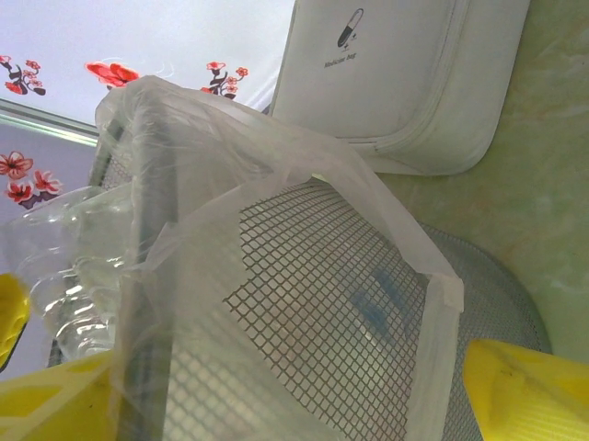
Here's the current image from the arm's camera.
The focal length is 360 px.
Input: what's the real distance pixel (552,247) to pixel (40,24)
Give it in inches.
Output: 27.3 inches.
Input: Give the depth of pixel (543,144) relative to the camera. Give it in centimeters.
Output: 27.6 centimeters.
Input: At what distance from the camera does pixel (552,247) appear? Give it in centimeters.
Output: 25.9 centimeters.
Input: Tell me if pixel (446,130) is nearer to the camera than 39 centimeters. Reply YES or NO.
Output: YES.
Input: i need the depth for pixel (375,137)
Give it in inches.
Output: 11.8 inches.
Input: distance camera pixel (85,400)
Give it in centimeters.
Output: 7.0 centimeters.
